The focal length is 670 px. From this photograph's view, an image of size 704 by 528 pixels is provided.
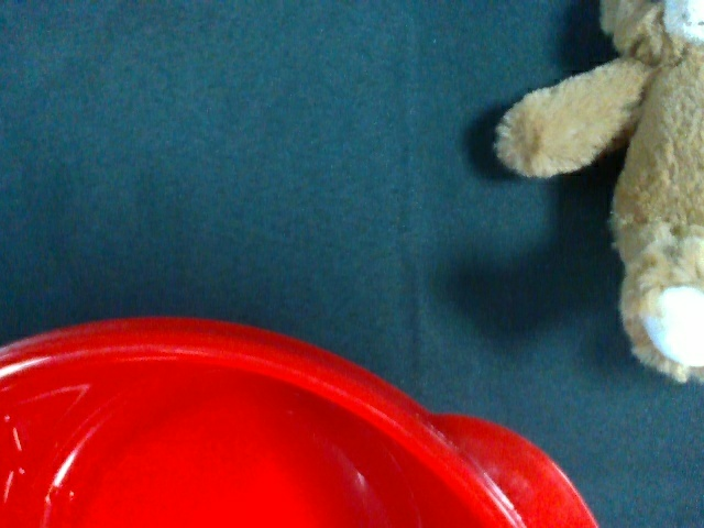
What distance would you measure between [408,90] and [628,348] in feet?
0.373

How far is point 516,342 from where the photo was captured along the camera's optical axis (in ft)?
0.742

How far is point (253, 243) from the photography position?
228 mm

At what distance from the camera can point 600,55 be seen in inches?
8.91

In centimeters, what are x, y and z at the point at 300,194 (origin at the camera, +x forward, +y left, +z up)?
(22.8, 1.8, 2.4)

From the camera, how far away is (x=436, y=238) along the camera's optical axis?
0.745 feet

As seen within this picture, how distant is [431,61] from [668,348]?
12.2 centimetres

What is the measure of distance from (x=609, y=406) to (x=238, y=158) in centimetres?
15.0

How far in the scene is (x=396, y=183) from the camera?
0.227m

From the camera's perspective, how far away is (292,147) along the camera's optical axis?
0.228 metres

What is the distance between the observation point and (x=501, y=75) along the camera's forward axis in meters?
0.227

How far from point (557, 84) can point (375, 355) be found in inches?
4.34

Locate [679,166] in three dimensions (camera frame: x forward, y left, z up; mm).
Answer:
(186, -90, 27)

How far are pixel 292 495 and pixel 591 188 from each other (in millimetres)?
142

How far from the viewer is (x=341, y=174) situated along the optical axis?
0.228 meters

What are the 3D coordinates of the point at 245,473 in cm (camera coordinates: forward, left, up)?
(21.7, 3.5, -6.8)

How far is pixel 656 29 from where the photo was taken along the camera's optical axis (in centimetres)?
19.4

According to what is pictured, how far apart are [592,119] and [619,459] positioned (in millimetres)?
112
